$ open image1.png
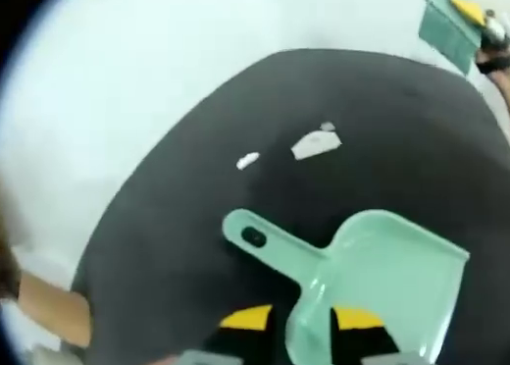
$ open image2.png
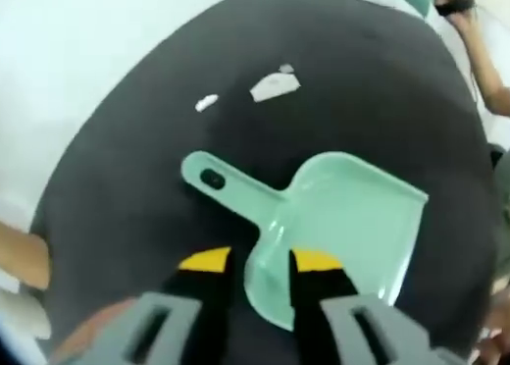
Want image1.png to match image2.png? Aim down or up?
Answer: down
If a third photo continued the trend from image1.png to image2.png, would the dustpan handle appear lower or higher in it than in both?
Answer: higher
